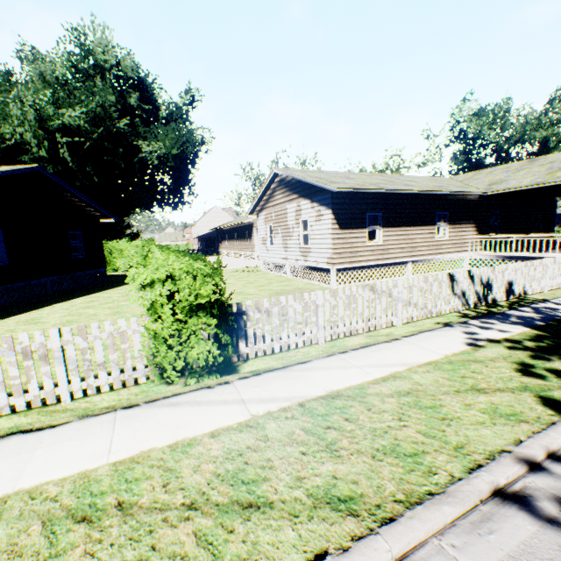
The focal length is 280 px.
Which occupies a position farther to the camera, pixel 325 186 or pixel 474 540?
pixel 325 186

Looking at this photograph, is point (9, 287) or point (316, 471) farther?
point (9, 287)

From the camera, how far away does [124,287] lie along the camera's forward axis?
17.6 meters

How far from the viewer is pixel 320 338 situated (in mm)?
6645

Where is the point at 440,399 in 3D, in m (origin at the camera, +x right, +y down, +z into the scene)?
(2.35, 1.74, 4.11)

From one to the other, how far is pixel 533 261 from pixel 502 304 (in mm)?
2409

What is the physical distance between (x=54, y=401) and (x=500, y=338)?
345 inches

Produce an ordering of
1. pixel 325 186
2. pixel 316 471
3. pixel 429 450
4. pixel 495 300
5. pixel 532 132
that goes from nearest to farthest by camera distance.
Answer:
1. pixel 316 471
2. pixel 429 450
3. pixel 495 300
4. pixel 325 186
5. pixel 532 132

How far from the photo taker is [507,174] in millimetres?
16969

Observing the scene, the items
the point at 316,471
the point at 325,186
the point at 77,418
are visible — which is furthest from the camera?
the point at 325,186

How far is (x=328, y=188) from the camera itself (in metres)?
12.2

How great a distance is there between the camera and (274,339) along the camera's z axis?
6.15 meters

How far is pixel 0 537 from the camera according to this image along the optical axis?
244 centimetres

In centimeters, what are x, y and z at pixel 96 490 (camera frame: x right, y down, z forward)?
(-188, 215, 287)

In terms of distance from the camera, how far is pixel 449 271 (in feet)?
56.0

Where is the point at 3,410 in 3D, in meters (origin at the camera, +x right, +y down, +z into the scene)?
(-4.29, 2.02, 4.35)

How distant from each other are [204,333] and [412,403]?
3.76 metres

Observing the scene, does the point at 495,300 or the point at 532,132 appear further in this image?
the point at 532,132

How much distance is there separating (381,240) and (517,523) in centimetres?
1314

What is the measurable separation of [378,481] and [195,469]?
1.93 meters

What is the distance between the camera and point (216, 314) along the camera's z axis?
5055mm

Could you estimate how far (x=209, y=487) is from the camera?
111 inches

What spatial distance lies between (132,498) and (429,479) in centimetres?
295
